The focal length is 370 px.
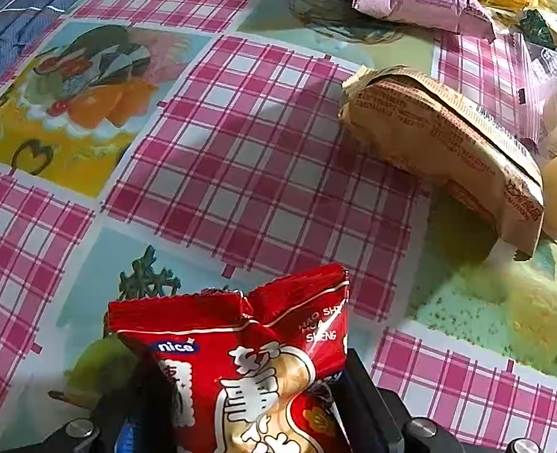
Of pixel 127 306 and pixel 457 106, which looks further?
pixel 457 106

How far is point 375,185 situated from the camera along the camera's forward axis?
0.509ft

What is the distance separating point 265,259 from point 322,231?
0.025 meters

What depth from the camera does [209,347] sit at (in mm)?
90

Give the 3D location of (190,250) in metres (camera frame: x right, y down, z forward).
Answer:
(-0.034, 0.009, 0.139)

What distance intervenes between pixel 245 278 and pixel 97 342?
0.200ft

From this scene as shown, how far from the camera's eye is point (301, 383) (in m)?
0.087

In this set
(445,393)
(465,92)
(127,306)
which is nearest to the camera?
(127,306)

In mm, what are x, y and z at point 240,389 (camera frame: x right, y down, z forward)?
(-9, 39, 83)

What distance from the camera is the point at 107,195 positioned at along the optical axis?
0.147 m

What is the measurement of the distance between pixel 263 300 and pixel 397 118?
8.2 centimetres

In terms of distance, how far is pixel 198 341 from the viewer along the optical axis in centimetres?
9.1

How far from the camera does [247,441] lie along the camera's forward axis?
7.8 cm

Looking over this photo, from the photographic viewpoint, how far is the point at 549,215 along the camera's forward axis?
14.9 centimetres

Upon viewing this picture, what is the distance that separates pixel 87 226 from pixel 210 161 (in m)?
0.059

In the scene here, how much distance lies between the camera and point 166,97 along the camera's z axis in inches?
6.73

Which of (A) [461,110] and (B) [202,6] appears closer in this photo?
(A) [461,110]

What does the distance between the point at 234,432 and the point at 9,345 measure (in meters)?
0.105

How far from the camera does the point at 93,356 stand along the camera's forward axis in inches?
4.65

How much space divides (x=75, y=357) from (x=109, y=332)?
17 millimetres

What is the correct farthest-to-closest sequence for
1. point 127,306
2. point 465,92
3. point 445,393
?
point 465,92 > point 445,393 > point 127,306

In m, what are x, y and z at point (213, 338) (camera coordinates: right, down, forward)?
(-0.017, 0.029, 0.092)
